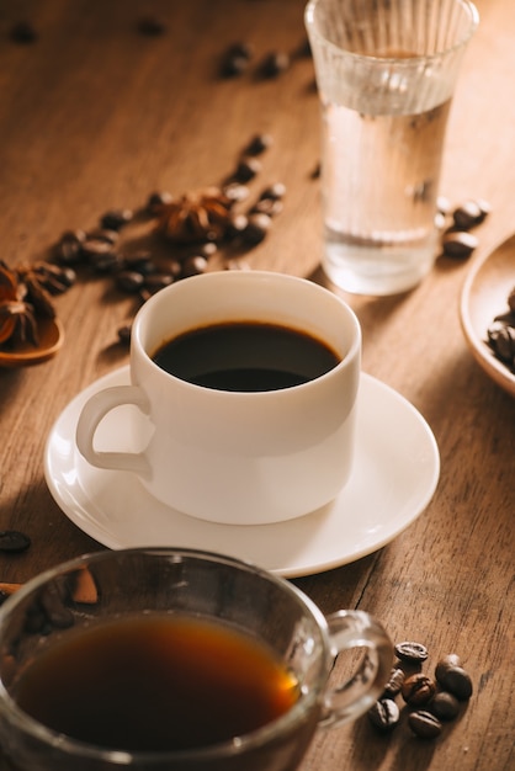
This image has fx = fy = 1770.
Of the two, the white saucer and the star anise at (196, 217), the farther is the star anise.
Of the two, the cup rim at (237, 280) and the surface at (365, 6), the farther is the surface at (365, 6).
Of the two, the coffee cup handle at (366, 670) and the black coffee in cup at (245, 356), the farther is the black coffee in cup.
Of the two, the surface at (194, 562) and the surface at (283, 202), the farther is the surface at (283, 202).
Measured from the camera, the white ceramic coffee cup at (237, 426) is 22.8 in away.
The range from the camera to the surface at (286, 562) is 23.2 in.
